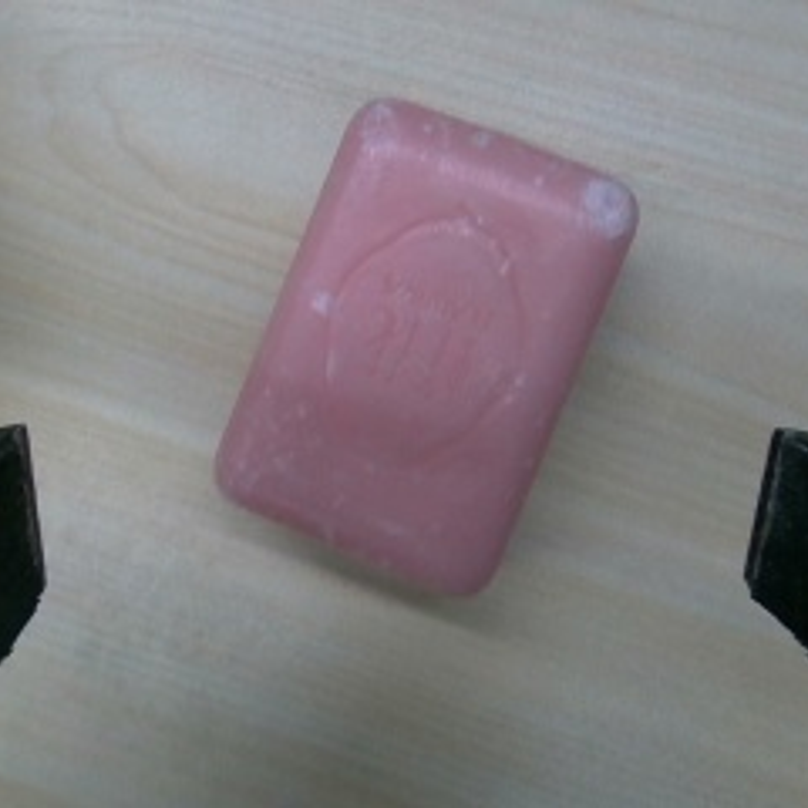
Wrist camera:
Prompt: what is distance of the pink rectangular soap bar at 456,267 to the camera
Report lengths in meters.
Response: approx. 0.119 meters

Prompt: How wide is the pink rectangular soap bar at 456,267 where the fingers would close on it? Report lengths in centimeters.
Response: approx. 4.9 centimeters

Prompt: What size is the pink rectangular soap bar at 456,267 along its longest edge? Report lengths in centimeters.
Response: approx. 7.4 centimeters

